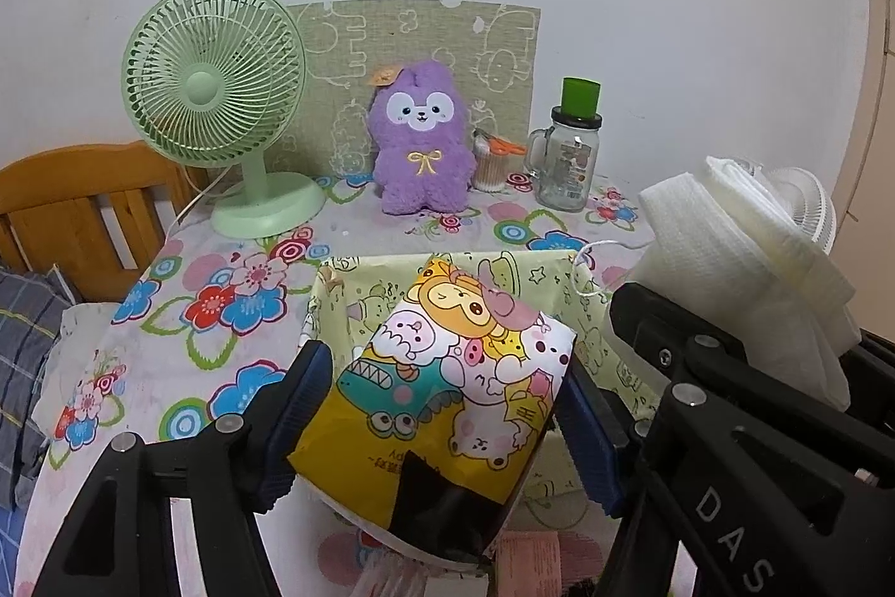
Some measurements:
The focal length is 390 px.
Does the cartoon-printed tissue pack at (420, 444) fail to be nearer the lens than the green fan?
No.
As a diptych made by cutting this image in two, which panel omits the green fan, right or left?
Right.
Which would need a smaller patch of clear table to be put down, the purple plush or the cartoon-printed tissue pack?
The cartoon-printed tissue pack.
Assuming the lens faces north, is the purple plush west or east of the green fan?
East.
If the green fan gets picked up only if it is not farther from the camera than the purple plush, does the green fan get picked up?
Yes.
If a slot were cut just big enough for the purple plush to pass through lying flat, could the cartoon-printed tissue pack also pass through it?
Yes.
